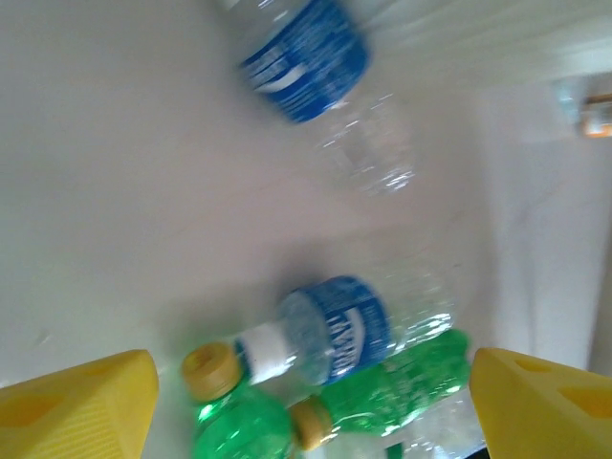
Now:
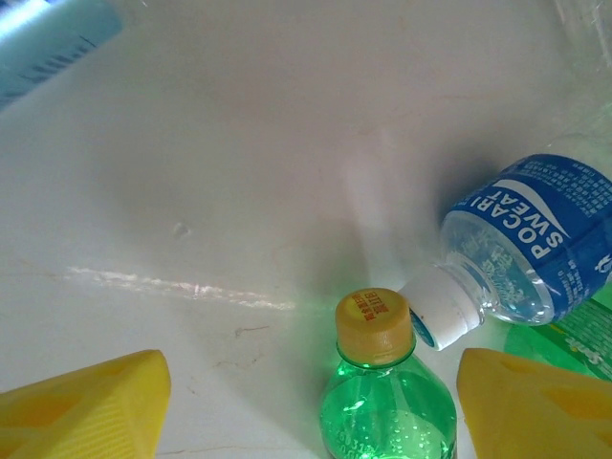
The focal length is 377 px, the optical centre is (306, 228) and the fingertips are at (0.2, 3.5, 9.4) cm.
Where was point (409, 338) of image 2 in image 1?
[236, 372]
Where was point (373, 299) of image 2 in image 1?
[205, 351]
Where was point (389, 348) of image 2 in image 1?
[222, 382]
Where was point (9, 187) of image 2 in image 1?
out of view
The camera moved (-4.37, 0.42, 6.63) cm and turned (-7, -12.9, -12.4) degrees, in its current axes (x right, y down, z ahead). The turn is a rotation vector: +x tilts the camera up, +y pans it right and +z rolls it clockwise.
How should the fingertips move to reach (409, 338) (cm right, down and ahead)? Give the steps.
In image 1: (236, 372)
Lens distortion: small
Corrected for the turn = (236, 372) rotated by (7, 12.9, 12.4) degrees = (299, 311)
Disparity in x = 299 - 409 = -110 px
Pixels from centre = 299 - 306 = -7 px
Depth = (focal length * move right - pixels from centre * move ahead) / disparity = (377 * (-4.37) - (-7) * 6.63) / (-110) = (-1647.49 - (-46.41)) / (-110) = -1601.08 / (-110) = 14.6 cm
Right of the camera = (x - centre x) * depth / focal length = (409 - 306) * 14.6 / 377 = 4.0 cm
Down from the camera = (y - centre y) * depth / focal length = (338 - 228) * 14.6 / 377 = 4.3 cm
Offset = (right, down, depth) - fingertips = (4.0, 4.3, 14.6) - (0.2, 3.5, 9.4) = (3.8, 0.8, 5.2) cm
If I closed now, would that point be between the fingertips? no
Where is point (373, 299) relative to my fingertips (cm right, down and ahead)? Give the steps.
In image 1: (205, 351)
Lens distortion: small
Corrected for the turn = (205, 351) rotated by (7, 12.9, 12.4) degrees = (276, 284)
Disparity in x = 276 - 373 = -97 px
Pixels from centre = 276 - 306 = -30 px
Depth = (focal length * move right - pixels from centre * move ahead) / disparity = (377 * (-4.37) - (-30) * 6.63) / (-97) = (-1647.49 - (-198.9)) / (-97) = -1448.59 / (-97) = 14.9 cm
Right of the camera = (x - centre x) * depth / focal length = (373 - 306) * 14.9 / 377 = 2.6 cm
Down from the camera = (y - centre y) * depth / focal length = (299 - 228) * 14.9 / 377 = 2.8 cm
Offset = (right, down, depth) - fingertips = (2.6, 2.8, 14.9) - (0.2, 3.5, 9.4) = (2.4, -0.7, 5.5) cm
If I closed now, would that point be between the fingertips? no
